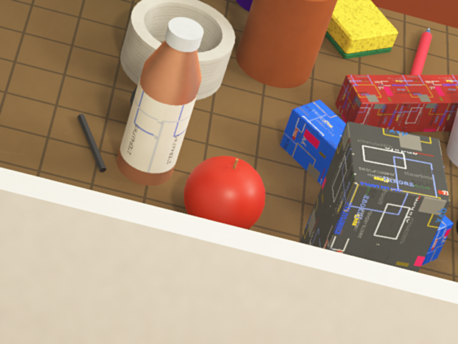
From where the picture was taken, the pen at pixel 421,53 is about 5.8 ft away.
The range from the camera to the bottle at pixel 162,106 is 4.8 ft.
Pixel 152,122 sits 4.8 ft from the camera.
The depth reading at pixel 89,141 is 5.0 ft.
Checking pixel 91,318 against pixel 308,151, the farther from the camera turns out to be pixel 308,151.
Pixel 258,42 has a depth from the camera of 5.4 ft.
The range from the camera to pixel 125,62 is 5.3 ft.
